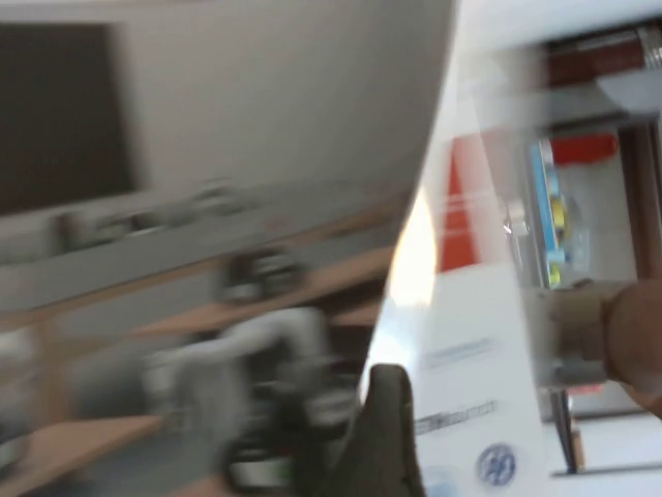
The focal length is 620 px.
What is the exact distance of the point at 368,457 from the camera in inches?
3.20

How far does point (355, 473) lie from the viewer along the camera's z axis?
0.076 m

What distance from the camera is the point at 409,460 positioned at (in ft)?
0.264

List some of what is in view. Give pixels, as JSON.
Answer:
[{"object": "white page", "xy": [465, 312]}]
